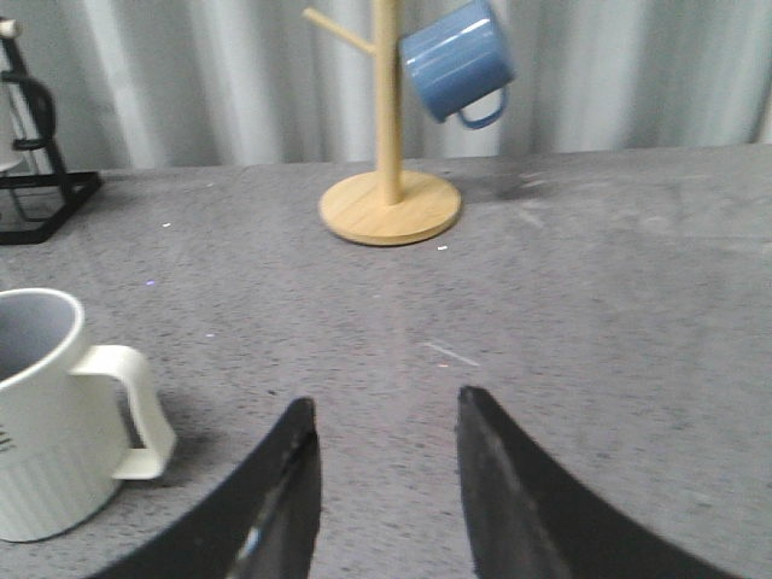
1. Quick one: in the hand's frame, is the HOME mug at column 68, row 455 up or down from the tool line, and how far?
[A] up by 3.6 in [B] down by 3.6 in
B
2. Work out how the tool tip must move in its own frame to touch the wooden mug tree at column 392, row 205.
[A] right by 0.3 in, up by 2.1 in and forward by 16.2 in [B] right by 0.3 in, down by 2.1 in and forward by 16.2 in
B
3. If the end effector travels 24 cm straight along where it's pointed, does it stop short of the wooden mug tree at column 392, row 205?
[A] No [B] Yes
B
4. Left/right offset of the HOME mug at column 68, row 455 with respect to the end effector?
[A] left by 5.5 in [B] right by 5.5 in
A
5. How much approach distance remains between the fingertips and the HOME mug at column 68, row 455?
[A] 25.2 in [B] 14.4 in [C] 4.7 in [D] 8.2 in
C
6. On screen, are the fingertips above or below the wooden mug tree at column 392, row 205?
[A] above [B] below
B
